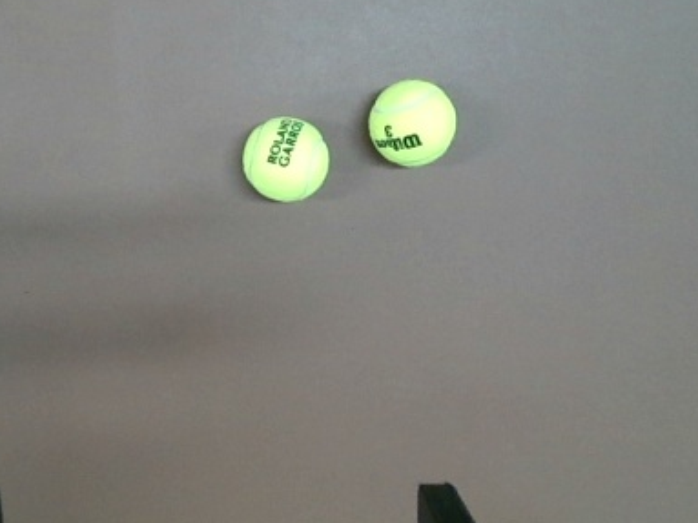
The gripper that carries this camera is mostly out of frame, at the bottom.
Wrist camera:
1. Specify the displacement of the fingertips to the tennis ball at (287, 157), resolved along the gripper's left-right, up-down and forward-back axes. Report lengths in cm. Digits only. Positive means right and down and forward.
3.7, -8.0, 38.8
